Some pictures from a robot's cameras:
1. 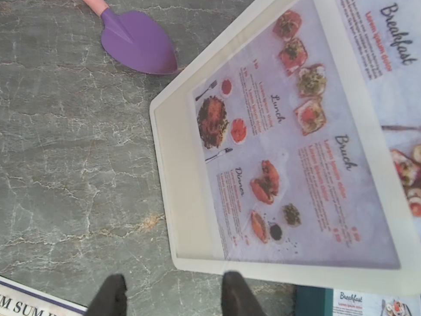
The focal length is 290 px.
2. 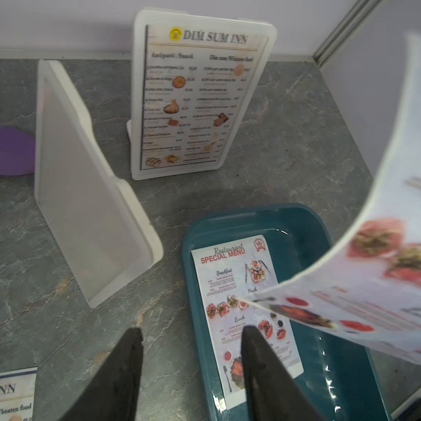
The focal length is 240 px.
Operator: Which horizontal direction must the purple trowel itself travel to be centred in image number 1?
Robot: right
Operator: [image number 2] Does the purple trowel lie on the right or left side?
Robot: left
